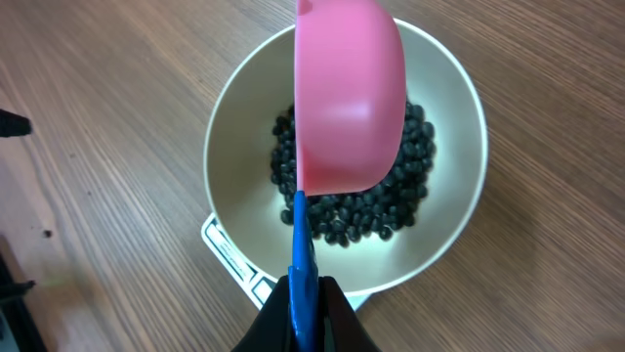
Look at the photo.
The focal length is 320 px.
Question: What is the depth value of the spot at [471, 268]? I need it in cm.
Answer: Somewhere near 24.2cm.

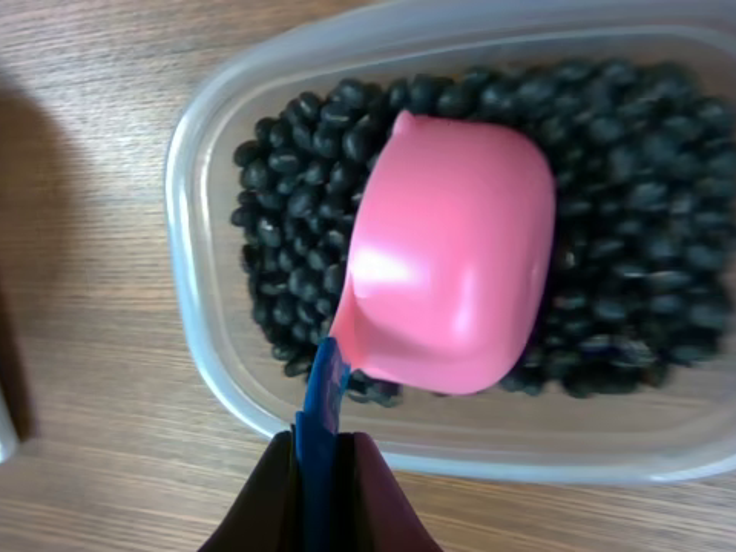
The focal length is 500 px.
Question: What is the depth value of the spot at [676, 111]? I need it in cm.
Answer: Somewhere near 13.0cm.

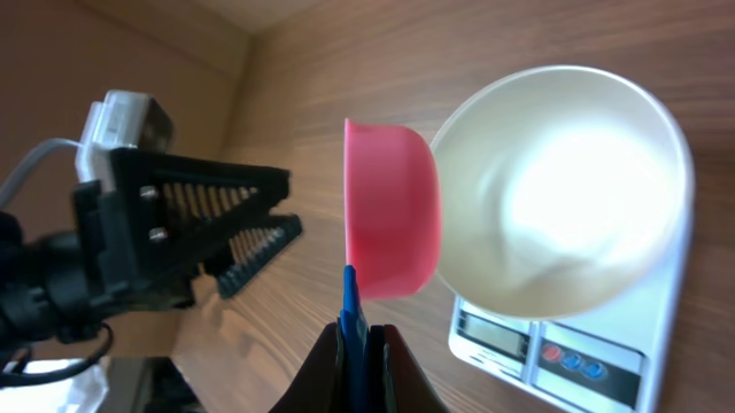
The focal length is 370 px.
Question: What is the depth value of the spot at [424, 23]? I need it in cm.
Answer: Somewhere near 47.9cm.

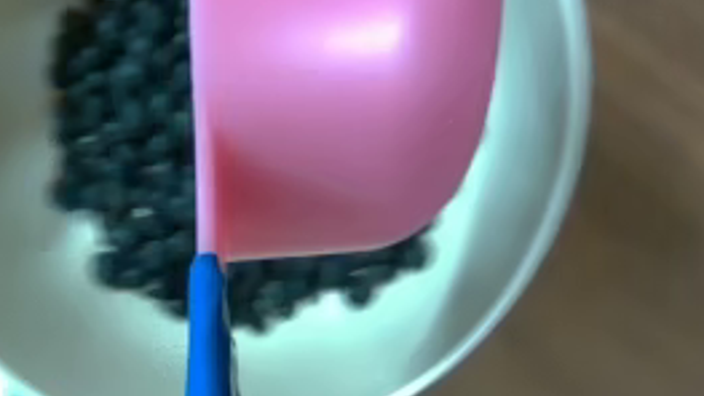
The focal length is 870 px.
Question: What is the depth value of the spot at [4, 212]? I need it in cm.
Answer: Somewhere near 23.8cm.

